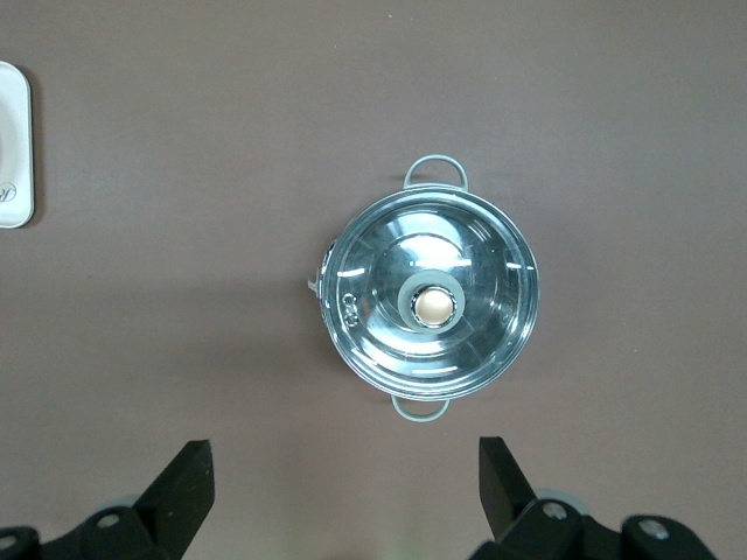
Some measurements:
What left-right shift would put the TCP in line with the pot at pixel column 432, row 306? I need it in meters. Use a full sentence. The side offset from the fingertips to the pot at pixel column 432, row 306 works out to 0.069 meters to the right.
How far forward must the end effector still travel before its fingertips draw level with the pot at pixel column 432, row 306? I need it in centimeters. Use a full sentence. Along the gripper's pointing direction, the pot at pixel column 432, row 306 lies ahead of the fingertips by 29.0 centimeters.
